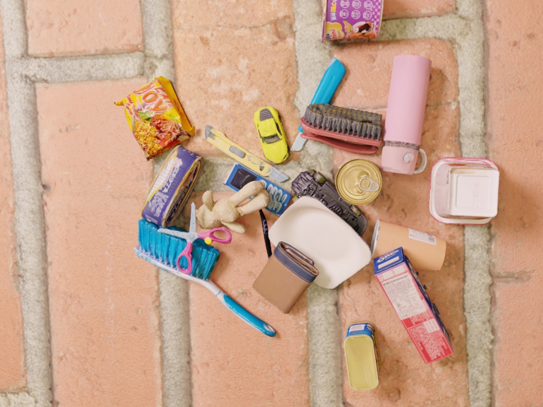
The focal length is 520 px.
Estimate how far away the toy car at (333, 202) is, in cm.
92.8
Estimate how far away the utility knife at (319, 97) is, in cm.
93.5
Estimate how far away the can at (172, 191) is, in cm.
94.2
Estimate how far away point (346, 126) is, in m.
0.876
